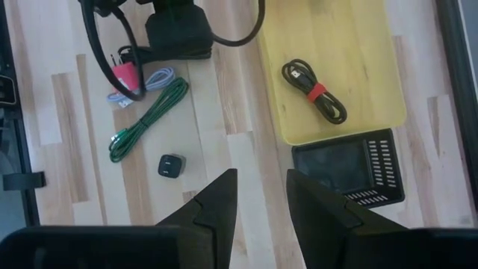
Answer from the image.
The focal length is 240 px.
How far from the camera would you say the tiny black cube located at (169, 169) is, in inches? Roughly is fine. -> 14 inches
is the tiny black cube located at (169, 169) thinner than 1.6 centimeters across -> nope
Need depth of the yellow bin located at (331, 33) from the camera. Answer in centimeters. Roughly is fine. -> 41 centimeters
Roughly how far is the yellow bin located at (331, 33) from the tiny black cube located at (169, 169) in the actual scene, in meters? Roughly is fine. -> 0.35 meters
